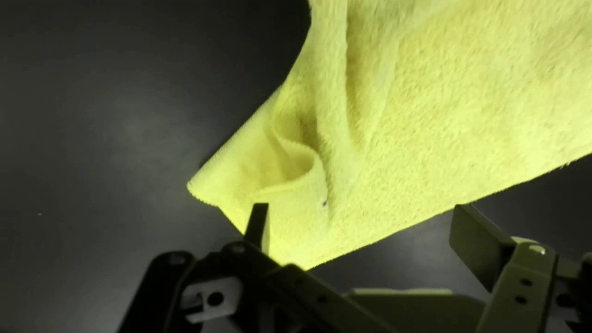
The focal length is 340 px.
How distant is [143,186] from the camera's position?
266 mm

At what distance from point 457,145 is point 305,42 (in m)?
0.127

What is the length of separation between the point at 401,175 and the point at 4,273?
36.9 centimetres

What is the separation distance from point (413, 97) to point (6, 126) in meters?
0.289

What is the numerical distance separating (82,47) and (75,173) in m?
0.099

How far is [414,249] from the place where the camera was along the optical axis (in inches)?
11.22

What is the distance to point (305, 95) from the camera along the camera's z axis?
0.219 metres

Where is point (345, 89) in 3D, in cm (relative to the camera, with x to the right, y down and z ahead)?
(3.0, -4.9, 21.3)

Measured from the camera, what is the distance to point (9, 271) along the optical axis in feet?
1.036

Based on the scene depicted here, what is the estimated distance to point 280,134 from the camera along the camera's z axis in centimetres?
22.9

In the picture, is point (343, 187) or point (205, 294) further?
point (343, 187)

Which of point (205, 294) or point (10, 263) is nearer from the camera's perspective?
point (205, 294)

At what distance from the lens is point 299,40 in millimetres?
210

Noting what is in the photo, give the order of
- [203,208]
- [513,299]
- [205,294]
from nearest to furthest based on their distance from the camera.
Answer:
1. [513,299]
2. [205,294]
3. [203,208]

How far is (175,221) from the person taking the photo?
281 millimetres

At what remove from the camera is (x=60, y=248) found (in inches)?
11.78

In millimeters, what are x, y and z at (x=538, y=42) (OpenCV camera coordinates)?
(144, -75, 203)

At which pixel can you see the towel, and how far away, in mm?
[439, 115], 227 mm
